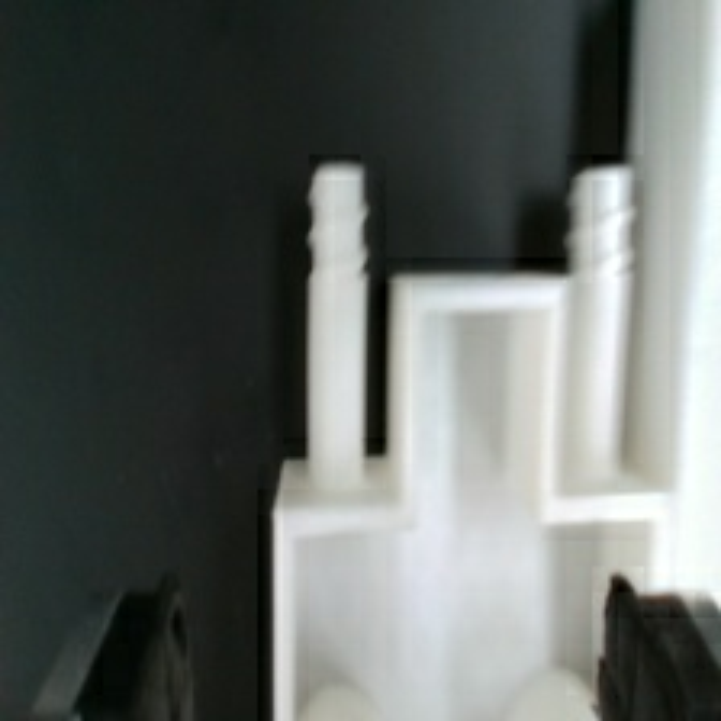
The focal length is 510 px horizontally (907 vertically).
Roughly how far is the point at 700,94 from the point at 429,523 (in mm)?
95

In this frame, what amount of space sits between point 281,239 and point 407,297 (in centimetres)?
4.1

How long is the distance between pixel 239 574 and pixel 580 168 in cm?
12.3

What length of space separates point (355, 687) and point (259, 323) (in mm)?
69

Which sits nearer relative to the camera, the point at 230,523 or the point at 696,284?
the point at 696,284

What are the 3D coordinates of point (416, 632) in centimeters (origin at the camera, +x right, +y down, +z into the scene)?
(1.6, 4.8, 15.7)

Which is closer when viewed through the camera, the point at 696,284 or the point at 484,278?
the point at 696,284

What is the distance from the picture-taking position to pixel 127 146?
0.141m

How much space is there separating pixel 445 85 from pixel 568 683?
0.107 m

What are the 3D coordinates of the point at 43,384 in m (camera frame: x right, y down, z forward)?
(-0.091, 0.005, 0.144)

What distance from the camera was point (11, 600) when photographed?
0.485 ft

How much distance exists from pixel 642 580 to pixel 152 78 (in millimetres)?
157

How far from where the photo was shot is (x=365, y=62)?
5.67 inches

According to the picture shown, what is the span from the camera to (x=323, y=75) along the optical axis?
0.471ft

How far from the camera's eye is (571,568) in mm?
159

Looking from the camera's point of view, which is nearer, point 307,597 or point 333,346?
point 333,346

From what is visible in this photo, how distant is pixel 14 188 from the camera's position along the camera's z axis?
139 millimetres

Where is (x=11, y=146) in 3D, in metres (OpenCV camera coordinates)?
(-0.096, -0.032, 0.138)

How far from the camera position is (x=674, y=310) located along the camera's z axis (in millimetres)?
134

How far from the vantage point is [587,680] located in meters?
0.160

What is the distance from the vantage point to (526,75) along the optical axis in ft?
0.486
